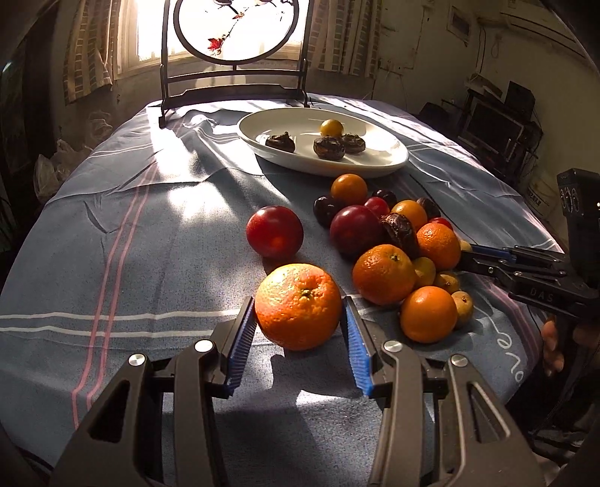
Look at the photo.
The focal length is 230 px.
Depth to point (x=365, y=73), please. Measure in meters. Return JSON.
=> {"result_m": 0.921}
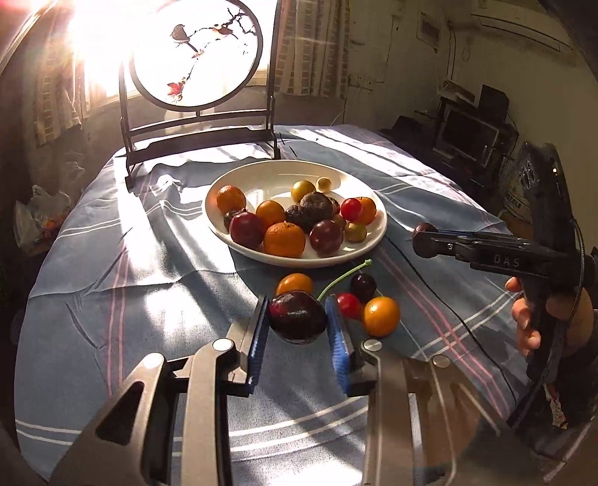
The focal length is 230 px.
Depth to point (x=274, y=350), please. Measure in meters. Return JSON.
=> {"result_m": 0.185}
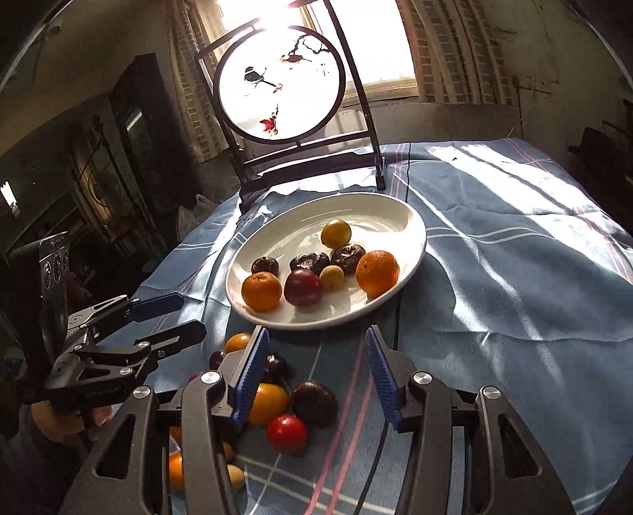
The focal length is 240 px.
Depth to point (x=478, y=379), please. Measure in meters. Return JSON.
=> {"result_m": 0.142}
